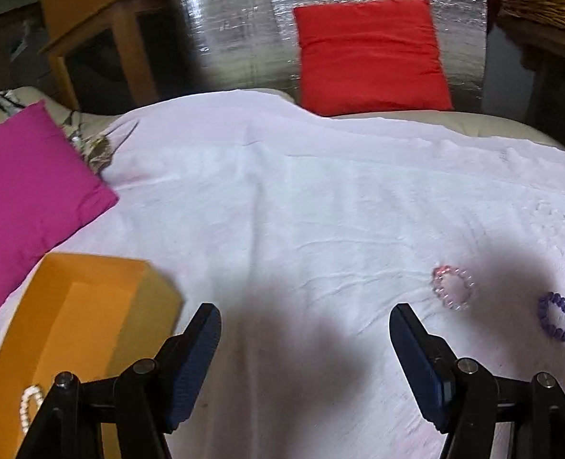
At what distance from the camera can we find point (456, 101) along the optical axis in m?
0.80

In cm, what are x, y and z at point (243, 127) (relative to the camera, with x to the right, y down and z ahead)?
(-7.3, -18.6, 51.6)

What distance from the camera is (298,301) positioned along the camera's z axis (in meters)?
0.25

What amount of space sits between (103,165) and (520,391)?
0.72 m

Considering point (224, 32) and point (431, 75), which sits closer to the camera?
point (431, 75)

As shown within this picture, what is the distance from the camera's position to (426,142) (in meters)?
0.42

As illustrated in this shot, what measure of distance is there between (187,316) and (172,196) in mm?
251

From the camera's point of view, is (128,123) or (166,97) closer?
(128,123)

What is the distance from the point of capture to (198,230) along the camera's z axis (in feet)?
1.19

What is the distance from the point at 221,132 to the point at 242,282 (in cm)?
34.8

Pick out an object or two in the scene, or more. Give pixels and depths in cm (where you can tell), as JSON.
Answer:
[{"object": "white pearl bracelet", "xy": [30, 405]}, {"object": "magenta cushion", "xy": [12, 209]}, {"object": "pink beaded bracelet", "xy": [453, 287]}, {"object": "red cushion", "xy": [370, 54], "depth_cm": 64.1}, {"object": "purple beaded bracelet", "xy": [559, 317]}, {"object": "white cloth", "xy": [303, 200], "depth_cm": 36.4}]

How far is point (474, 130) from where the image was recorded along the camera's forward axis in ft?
1.60

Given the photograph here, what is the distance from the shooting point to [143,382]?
2.66 inches

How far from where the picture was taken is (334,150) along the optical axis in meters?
0.45

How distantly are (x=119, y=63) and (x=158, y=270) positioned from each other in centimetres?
77.7

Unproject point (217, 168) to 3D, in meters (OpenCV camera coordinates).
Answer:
(-0.114, -0.106, 0.496)

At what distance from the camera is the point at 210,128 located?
1.772 feet
